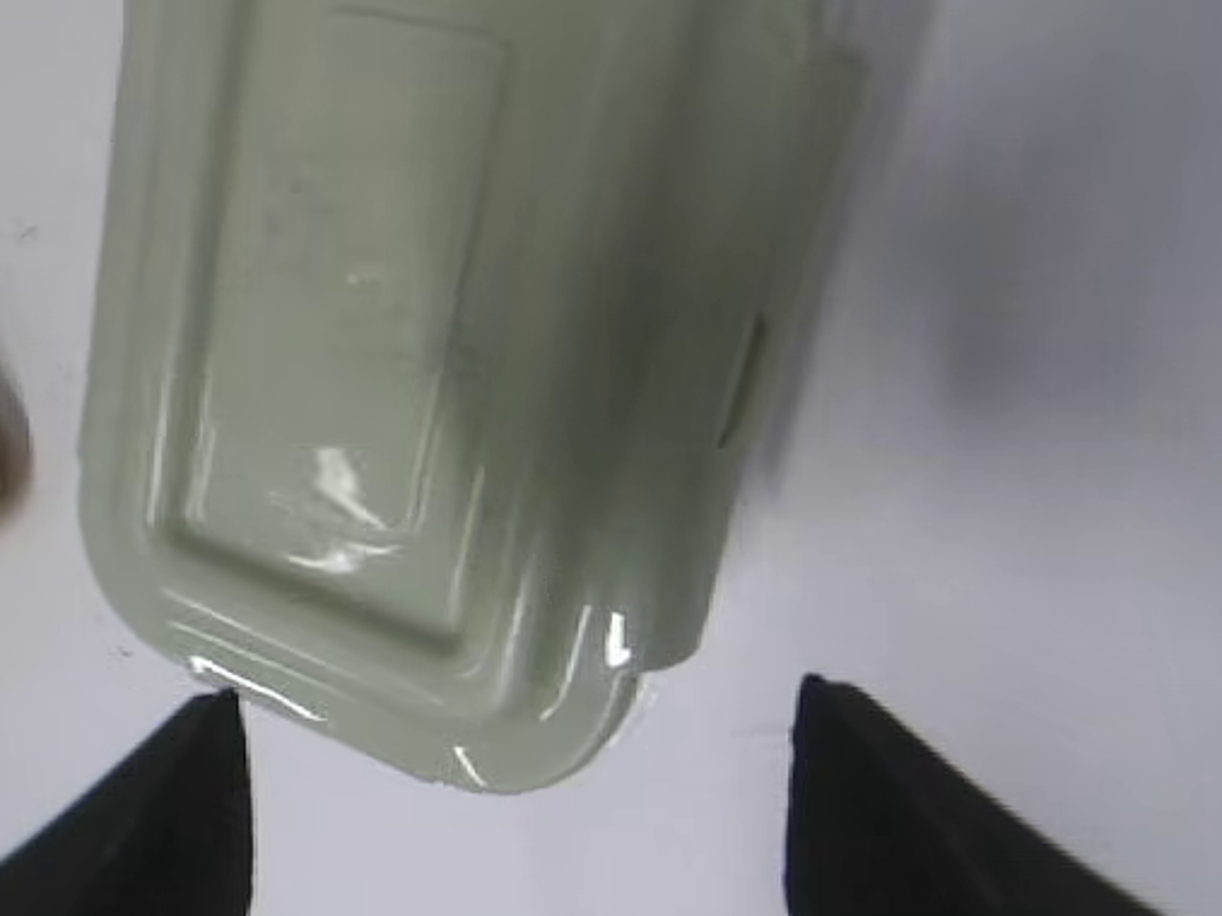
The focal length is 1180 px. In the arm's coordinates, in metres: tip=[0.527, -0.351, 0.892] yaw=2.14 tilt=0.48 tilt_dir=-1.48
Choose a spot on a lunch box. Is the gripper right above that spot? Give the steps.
Lunch box: at (451, 350)
Where the gripper would land: (642, 648)
Offset right in the picture ~ -0.027 m
Offset up in the picture ~ 0.039 m
Picture right, in the arm's axes = (cos(yaw), sin(yaw)) = (cos(2.14), sin(2.14)) = (-0.539, 0.842)
Picture up, in the arm's axes = (-sin(yaw), cos(yaw)) = (-0.842, -0.539)
Move = offset right * picture right + offset up * picture up = -0.027 * (-0.539, 0.842) + 0.039 * (-0.842, -0.539) = (-0.018, -0.044) m
New position = tip + move = (0.527, -0.351) + (-0.018, -0.044) = (0.509, -0.395) m
Distance to move = sqrt((-0.018)**2 + (-0.044)**2) = 0.048 m
Lined up (within 0.02 m)? 0.048 >= 0.02, so no
